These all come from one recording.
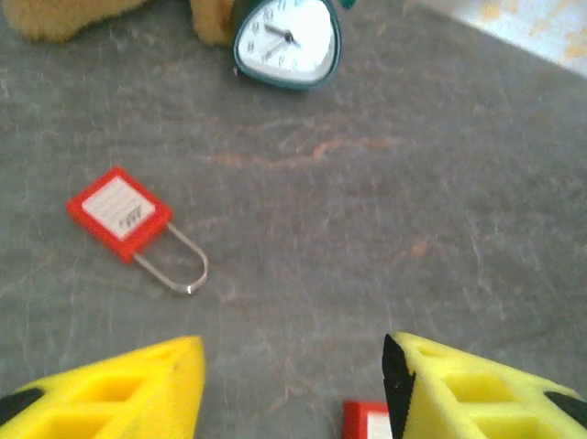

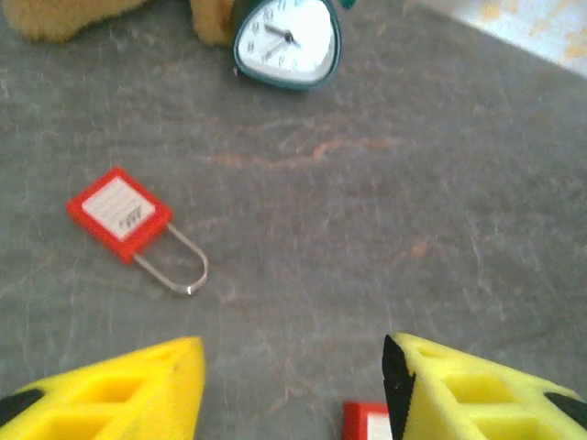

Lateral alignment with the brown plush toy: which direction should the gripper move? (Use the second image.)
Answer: Left.
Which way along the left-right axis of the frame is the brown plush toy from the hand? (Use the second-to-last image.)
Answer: Left.
